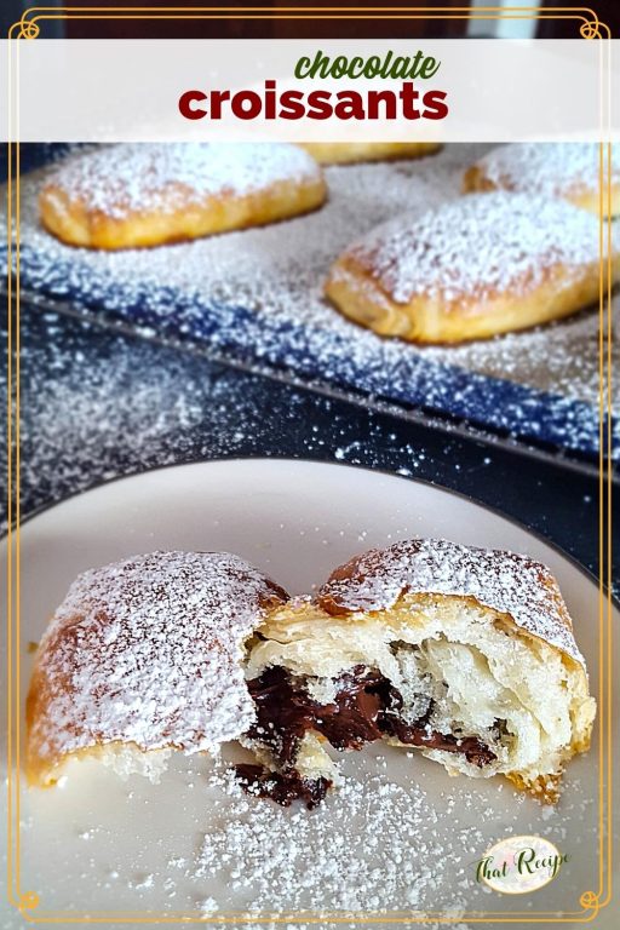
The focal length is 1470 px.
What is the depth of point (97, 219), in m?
0.531
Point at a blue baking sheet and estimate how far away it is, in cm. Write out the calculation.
Position in the image: (311, 345)
Edges: (21, 258), (616, 442)
Apparent size = √((616 - 21)² + (442 - 258)²) = 623 px
Physical size ≈ 20.0 cm
Distance = focal length · physical size / apparent size = 1470 · 20.0 / 623 = 47.2 cm
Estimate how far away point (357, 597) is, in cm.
31.5
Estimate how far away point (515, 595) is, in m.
0.319
